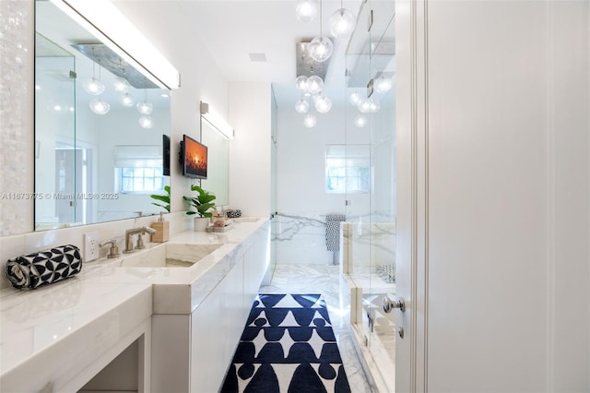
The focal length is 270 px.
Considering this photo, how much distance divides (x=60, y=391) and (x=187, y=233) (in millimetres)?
1658

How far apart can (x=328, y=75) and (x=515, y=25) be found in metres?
3.45

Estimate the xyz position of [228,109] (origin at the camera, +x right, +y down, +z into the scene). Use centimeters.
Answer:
(-92, -121, 377)

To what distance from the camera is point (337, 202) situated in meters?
4.86

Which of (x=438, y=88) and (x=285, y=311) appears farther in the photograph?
(x=285, y=311)

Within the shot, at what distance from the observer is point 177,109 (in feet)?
7.10

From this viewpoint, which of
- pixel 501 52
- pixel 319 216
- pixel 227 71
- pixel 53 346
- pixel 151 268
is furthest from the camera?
pixel 319 216

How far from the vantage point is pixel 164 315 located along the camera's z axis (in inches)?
36.4

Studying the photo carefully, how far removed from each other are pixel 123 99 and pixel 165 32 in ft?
2.69

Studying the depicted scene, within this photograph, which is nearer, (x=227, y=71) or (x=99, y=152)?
(x=99, y=152)

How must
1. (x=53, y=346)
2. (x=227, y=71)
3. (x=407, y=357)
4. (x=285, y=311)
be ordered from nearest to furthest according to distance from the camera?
(x=53, y=346) → (x=407, y=357) → (x=285, y=311) → (x=227, y=71)

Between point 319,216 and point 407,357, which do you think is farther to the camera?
point 319,216

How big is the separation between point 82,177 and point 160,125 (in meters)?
0.80

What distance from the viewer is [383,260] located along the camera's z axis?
5.84 feet

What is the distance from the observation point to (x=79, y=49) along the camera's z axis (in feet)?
3.95

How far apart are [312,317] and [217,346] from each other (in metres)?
1.47

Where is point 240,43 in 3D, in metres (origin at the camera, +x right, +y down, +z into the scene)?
(-0.57, -1.59, 2.84)

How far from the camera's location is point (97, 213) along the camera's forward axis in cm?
128

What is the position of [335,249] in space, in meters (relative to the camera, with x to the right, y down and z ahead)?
(0.69, 0.91, 4.66)

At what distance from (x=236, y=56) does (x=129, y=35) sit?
1.81 metres

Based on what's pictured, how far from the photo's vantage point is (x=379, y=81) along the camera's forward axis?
5.92 ft

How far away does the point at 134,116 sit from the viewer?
160 cm

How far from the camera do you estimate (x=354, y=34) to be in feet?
7.74
